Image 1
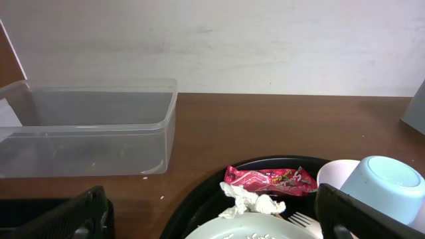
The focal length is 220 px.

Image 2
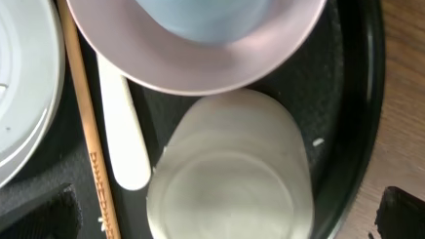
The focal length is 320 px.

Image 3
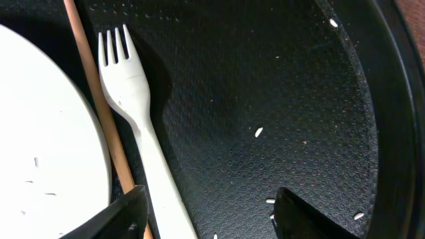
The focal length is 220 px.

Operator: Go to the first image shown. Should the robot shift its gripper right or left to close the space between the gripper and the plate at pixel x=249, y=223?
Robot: Right.
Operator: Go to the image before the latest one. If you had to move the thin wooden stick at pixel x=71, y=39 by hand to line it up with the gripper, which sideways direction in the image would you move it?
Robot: Right.
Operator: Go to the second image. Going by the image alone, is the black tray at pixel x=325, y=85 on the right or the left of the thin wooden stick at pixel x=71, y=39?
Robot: Right.
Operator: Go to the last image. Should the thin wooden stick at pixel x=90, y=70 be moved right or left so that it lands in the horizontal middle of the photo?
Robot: Right.
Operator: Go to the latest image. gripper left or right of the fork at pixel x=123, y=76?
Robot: Right.
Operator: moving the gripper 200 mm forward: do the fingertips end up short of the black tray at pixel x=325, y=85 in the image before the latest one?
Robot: No.
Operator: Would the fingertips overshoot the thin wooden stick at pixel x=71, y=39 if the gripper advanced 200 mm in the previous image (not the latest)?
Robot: Yes.
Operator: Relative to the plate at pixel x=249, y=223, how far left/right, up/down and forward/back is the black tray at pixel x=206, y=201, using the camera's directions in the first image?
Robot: 52 mm to the left, 9 mm up, 41 mm forward.
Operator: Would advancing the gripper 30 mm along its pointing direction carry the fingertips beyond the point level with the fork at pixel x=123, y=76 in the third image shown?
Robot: No.
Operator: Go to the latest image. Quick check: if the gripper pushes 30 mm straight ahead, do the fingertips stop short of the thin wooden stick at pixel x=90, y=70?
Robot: Yes.
